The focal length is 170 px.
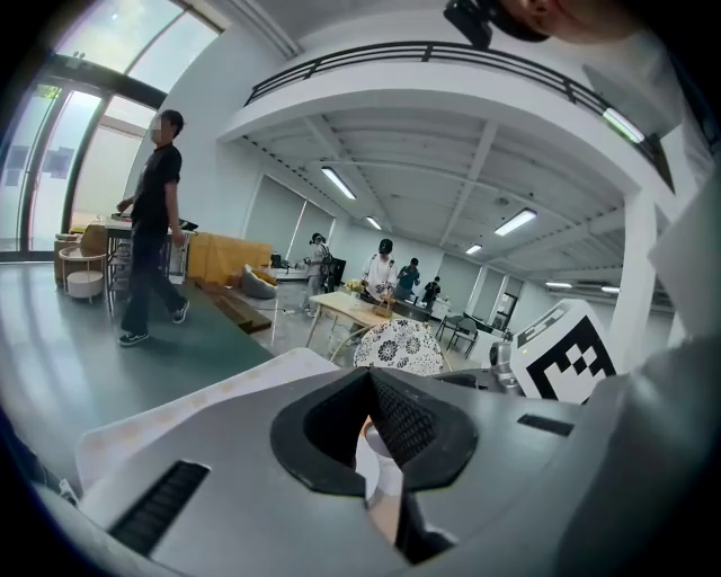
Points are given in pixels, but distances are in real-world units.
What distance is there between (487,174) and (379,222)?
3102mm

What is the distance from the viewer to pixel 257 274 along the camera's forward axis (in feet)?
10.36

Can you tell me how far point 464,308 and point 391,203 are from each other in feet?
11.46

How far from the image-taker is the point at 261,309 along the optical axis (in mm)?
2613

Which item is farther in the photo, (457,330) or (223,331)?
(457,330)

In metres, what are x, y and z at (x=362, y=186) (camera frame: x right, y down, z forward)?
(-0.010, -2.058, 3.202)

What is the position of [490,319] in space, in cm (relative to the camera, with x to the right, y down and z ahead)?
(379.5, 98.3, 431.1)

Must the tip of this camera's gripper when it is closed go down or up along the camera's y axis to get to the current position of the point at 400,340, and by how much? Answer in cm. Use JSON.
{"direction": "down", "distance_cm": 19.9}

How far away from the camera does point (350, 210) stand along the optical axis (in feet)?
14.92

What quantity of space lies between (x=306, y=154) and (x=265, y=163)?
105.6cm

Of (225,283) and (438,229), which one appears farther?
(438,229)

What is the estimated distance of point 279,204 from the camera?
3713 millimetres

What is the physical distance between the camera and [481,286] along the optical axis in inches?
168.18

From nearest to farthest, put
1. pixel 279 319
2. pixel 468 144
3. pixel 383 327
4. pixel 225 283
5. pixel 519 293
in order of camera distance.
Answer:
1. pixel 383 327
2. pixel 468 144
3. pixel 279 319
4. pixel 225 283
5. pixel 519 293

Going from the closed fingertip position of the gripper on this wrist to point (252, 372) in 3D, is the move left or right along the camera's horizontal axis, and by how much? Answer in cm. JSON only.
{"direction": "left", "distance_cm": 27.2}

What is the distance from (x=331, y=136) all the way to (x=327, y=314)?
9.448 ft

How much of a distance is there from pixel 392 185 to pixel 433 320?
383.5 cm

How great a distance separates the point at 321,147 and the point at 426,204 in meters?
2.26

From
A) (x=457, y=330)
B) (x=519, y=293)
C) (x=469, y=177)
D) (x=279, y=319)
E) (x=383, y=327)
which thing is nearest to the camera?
(x=383, y=327)

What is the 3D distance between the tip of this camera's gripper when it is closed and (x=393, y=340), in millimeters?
690

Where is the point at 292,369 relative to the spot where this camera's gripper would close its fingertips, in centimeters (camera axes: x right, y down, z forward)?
(-19.7, 17.0, 30.3)

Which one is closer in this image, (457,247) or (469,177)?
(469,177)

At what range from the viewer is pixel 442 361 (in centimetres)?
67.8

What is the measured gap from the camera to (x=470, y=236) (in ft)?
12.86

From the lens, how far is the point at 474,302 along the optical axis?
4348 millimetres

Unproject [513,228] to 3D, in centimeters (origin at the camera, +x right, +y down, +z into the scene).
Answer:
(229.2, -88.9, 201.8)

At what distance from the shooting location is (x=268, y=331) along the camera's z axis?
2062mm
